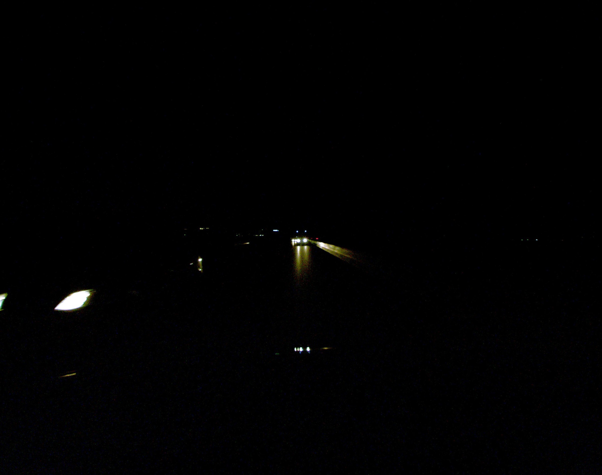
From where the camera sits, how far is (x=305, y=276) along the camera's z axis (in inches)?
358

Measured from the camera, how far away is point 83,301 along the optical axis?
10.8 ft

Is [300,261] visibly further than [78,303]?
Yes

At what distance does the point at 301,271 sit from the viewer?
10.5 metres

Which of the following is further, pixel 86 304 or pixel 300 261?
pixel 300 261

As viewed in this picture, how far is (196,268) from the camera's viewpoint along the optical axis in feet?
21.0

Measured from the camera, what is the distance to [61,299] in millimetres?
3310

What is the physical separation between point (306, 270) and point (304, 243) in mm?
34928

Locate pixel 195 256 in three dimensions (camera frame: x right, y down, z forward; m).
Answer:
(-3.27, 0.51, 6.50)

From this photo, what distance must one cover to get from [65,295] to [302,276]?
6.88 metres

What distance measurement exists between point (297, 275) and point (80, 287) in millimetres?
6862

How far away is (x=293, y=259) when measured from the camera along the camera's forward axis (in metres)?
16.5

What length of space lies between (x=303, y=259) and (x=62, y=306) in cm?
1332

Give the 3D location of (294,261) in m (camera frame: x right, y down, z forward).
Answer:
(-0.55, 1.53, 14.63)

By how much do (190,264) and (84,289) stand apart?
99.0 inches

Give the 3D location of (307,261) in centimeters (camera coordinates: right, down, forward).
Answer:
(37, 149, 1461)

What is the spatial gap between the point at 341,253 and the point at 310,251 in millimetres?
10187

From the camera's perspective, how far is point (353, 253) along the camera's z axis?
37.5 feet

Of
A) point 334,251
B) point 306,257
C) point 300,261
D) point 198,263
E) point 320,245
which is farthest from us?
point 320,245

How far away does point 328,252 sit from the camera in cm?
2088

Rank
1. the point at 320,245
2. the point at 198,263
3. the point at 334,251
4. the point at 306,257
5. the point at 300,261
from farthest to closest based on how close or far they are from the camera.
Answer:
1. the point at 320,245
2. the point at 334,251
3. the point at 306,257
4. the point at 300,261
5. the point at 198,263

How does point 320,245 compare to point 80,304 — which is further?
point 320,245

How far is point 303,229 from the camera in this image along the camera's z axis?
47197 mm
